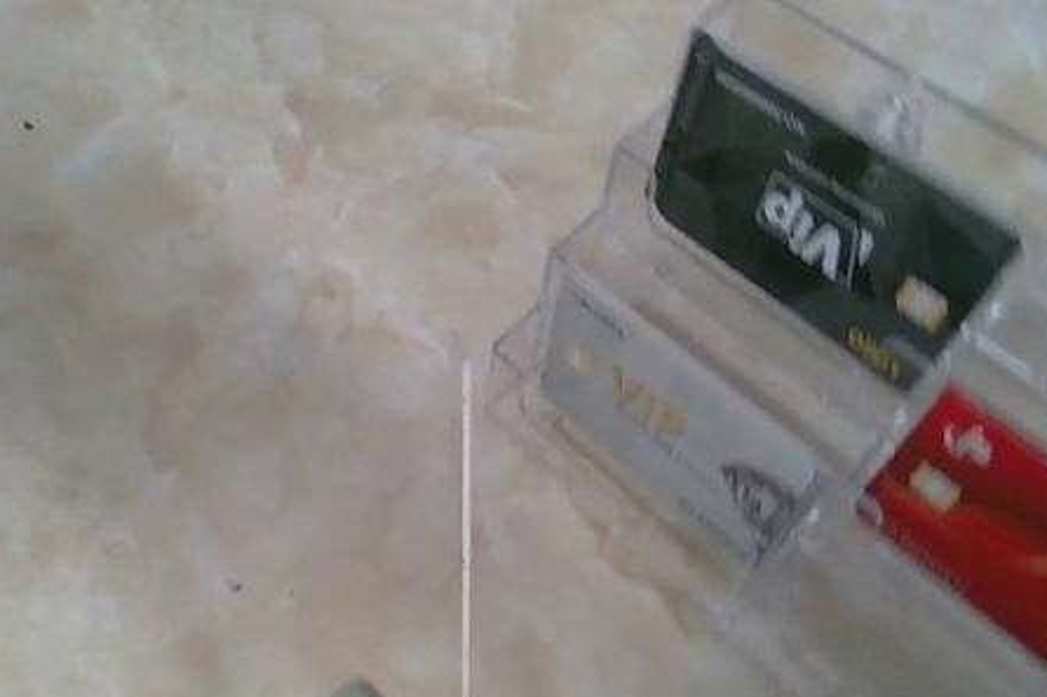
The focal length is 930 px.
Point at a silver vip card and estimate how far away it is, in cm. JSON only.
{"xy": [674, 425], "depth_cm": 25.1}
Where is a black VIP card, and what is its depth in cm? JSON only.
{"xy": [862, 245], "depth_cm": 22.1}
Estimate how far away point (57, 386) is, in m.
0.313
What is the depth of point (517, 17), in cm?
37.5
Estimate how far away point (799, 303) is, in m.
0.244
